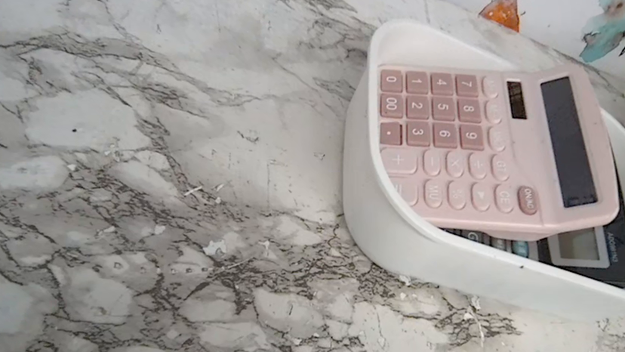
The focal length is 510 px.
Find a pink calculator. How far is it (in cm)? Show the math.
Position in the image: (494, 142)
Edges: (379, 151), (611, 155)
Apparent span = √((611 - 379)² + (155 - 151)²) = 232 px
Real span ≈ 12.8 cm
Distance = focal length · real span / apparent span = 510 · 12.8 / 232 = 28.1 cm
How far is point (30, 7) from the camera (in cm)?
29.4
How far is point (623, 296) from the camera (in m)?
0.307
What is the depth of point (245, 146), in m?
0.317
